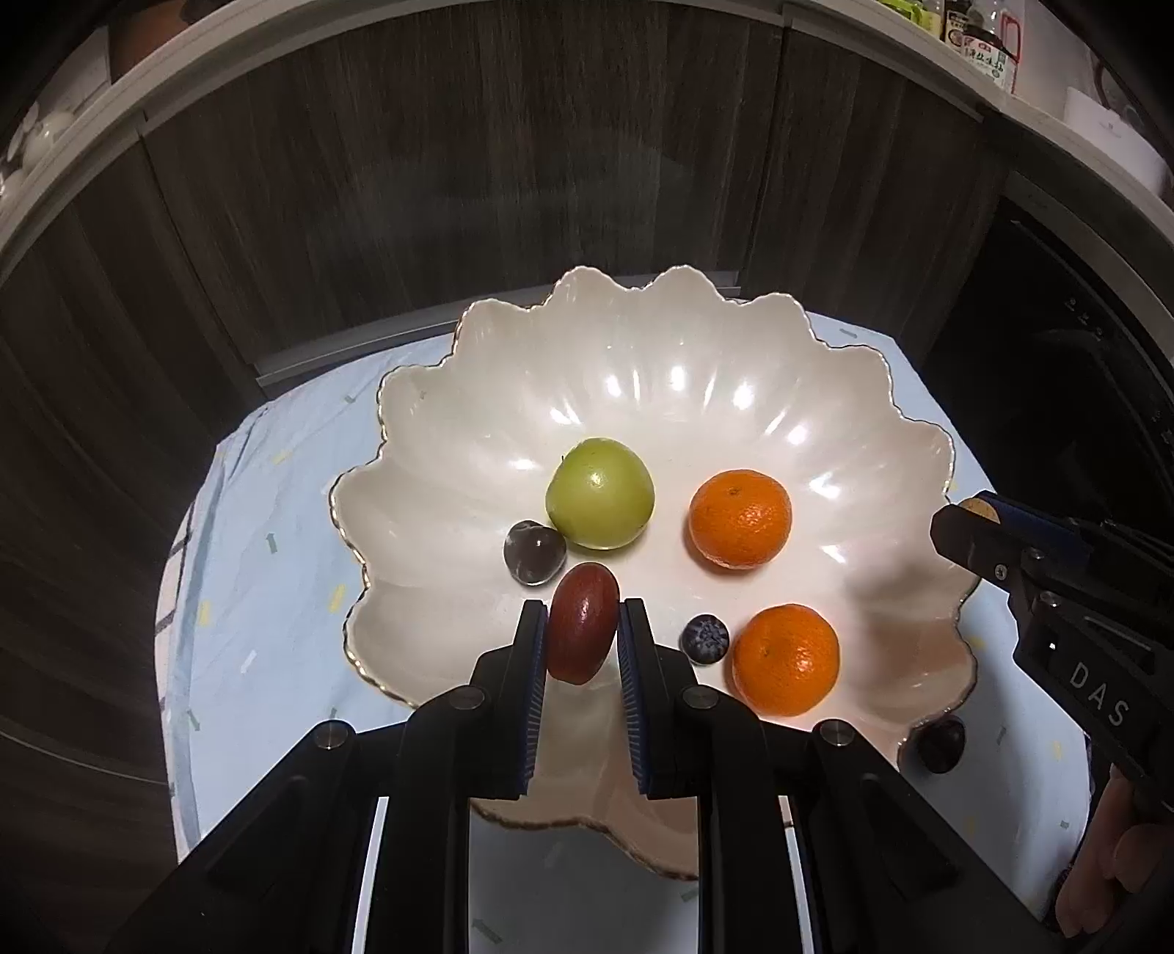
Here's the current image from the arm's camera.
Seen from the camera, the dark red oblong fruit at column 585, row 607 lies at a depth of eleven centimetres.
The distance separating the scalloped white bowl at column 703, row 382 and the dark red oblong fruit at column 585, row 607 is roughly nineteen centimetres.
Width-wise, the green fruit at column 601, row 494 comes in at five centimetres.
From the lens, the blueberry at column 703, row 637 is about eighteen centimetres away.
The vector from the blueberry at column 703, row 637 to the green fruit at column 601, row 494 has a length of seven centimetres.
